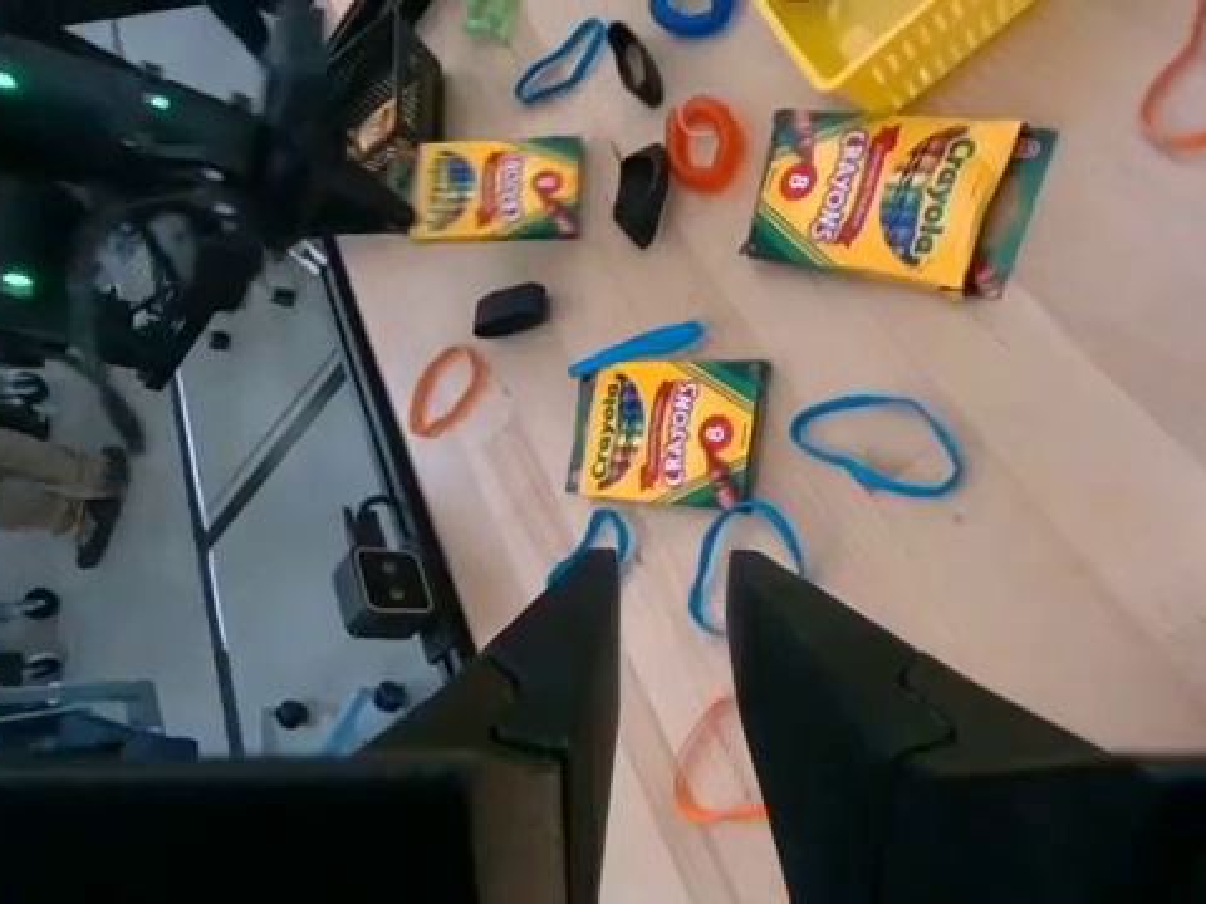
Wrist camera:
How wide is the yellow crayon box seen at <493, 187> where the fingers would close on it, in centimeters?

6.2 cm

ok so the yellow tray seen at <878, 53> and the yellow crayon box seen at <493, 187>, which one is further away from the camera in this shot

the yellow crayon box

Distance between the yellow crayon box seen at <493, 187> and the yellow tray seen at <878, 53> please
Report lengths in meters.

0.256 m

